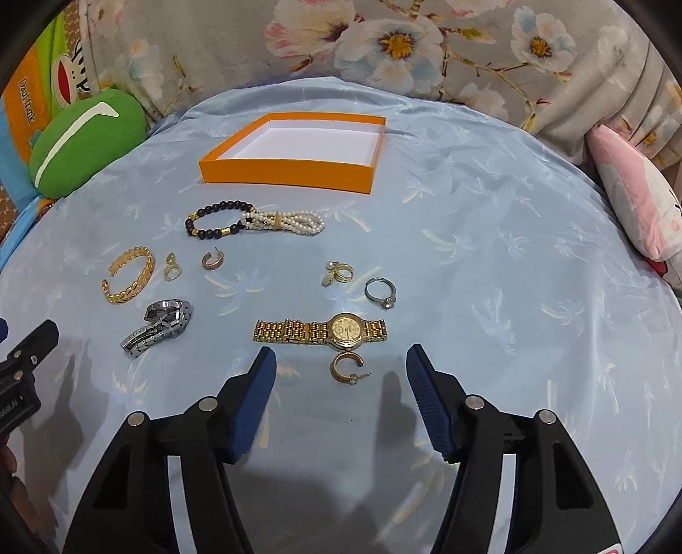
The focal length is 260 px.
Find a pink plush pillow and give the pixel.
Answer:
(636, 200)

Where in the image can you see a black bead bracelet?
[217,220]

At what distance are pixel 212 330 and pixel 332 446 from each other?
100 millimetres

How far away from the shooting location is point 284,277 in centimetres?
18.2

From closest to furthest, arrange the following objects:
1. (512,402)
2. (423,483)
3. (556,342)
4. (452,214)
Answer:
(423,483), (512,402), (556,342), (452,214)

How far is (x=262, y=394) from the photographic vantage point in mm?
96

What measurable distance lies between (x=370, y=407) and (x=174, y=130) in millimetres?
599

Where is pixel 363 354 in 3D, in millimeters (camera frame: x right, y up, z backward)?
(12, -39, -146)

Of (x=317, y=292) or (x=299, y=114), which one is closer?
(x=317, y=292)

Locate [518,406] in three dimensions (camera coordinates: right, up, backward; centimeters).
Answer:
(10.6, -7.2, -12.1)

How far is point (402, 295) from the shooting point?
0.174 meters

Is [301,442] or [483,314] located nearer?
[301,442]

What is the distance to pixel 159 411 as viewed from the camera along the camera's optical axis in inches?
4.42

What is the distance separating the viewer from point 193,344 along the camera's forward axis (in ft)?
0.471

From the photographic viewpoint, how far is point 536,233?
238mm

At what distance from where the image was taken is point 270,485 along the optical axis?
96 millimetres

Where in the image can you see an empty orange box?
(294, 154)

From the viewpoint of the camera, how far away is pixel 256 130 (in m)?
0.360

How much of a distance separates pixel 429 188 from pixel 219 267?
23.0 centimetres

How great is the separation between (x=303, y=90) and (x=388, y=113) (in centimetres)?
16.2
